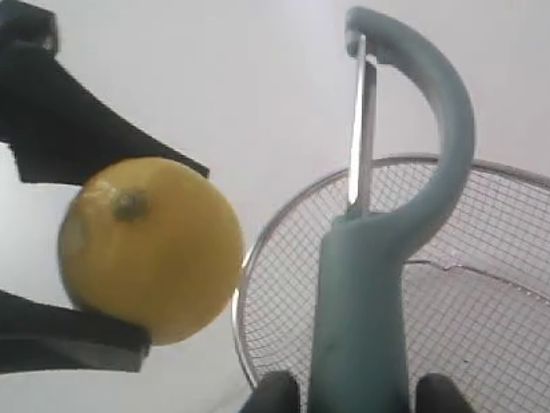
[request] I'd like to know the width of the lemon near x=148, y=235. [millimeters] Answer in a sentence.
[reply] From the image, the width of the lemon near x=148, y=235 is estimated at 55 millimeters.
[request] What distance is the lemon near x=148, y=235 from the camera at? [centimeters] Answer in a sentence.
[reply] Looking through the camera, the lemon near x=148, y=235 is about 19.1 centimeters away.
